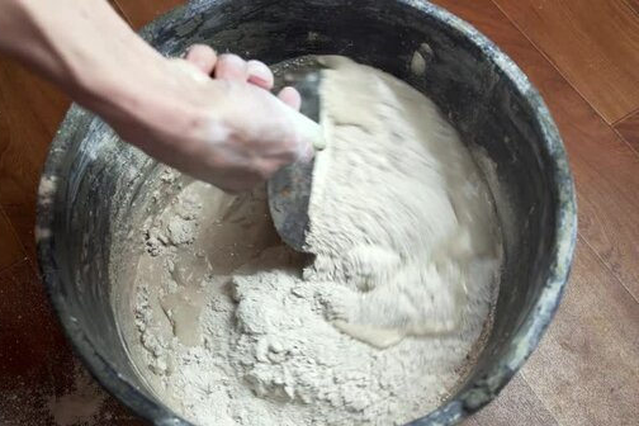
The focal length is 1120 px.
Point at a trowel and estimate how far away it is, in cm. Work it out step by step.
Location: (297, 173)
Opposite edges: (288, 245), (307, 67)
Apparent size = √((307 - 288)² + (245 - 67)²) = 179 px
Real size ≈ 14.0 cm
Distance from the camera = focal length × real size / apparent size = 1120 × 14.0 / 179 = 87.6 cm
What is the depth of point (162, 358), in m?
0.89
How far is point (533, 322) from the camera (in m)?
0.75
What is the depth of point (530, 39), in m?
1.08
